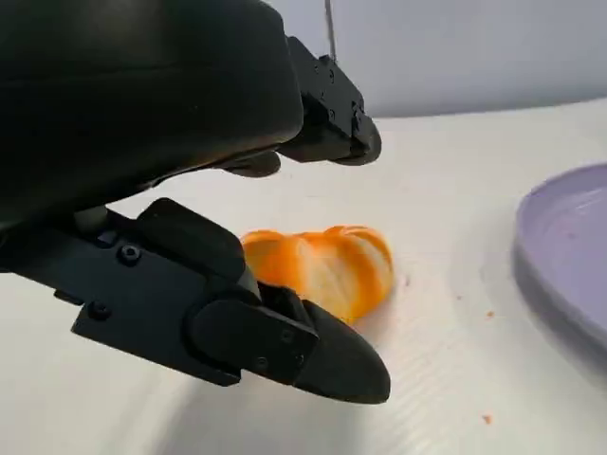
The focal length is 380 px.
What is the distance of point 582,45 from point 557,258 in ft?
0.954

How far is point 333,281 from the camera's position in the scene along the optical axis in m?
0.195

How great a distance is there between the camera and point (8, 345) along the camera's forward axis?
0.838 ft

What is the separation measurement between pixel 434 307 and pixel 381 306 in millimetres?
31

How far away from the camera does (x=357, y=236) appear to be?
21.2cm

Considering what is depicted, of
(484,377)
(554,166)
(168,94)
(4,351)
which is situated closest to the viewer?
(168,94)

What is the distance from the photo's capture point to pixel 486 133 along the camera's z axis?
15.32 inches

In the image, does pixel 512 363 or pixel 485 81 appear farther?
pixel 485 81

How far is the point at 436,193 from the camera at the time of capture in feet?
1.051

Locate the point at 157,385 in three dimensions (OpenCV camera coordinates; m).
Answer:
(-0.085, 0.089, 0.209)

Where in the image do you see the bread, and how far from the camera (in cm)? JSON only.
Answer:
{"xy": [325, 268], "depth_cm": 19.5}

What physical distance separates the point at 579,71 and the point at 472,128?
12.7 centimetres

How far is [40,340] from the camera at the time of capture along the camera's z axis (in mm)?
254

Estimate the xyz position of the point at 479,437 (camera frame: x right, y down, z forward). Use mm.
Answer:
(74, 90, 159)

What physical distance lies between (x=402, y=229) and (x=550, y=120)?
0.233 metres

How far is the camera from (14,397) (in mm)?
218

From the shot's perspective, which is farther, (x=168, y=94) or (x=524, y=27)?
(x=524, y=27)

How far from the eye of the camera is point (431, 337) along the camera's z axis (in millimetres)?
204
